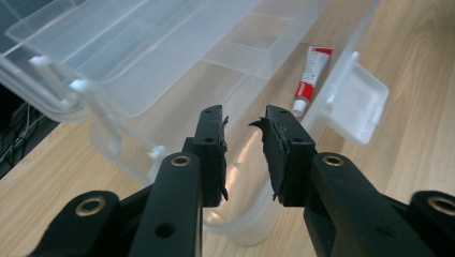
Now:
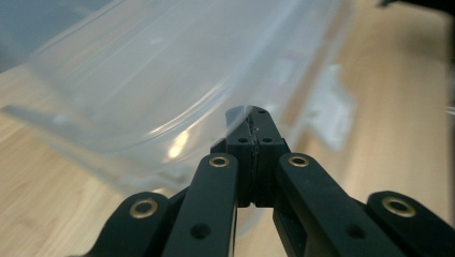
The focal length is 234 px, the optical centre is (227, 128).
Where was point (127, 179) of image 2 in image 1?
hidden
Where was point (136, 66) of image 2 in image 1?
[181, 80]
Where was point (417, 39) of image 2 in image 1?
out of view
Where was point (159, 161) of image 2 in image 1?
hidden
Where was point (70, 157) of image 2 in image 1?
[131, 164]
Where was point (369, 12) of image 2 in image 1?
out of view
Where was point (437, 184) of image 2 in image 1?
out of view
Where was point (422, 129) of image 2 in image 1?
out of view
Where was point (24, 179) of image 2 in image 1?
[99, 183]
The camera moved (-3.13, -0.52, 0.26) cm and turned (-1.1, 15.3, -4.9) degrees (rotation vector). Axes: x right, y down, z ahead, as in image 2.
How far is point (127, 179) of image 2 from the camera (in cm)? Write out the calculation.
In image 1: hidden, so can't triangulate
Depth by eye ≈ 26.0 cm
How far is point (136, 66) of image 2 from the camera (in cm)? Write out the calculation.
In image 1: (181, 80)
Lens distortion: small
With the camera's turn undone = (181, 80) rotated by (1.1, -15.3, 4.9) degrees = (116, 64)
Parallax in x = 116 - 136 = -20 px
Pixels from centre = 116 - 227 = -111 px
Depth = (focal length × move right - pixels from centre × move ahead) / parallax = (234 × (-3.13) - (-111) × 0.26) / (-20) = (-732.42 - (-28.86)) / (-20) = -703.56 / (-20) = 35.2 cm
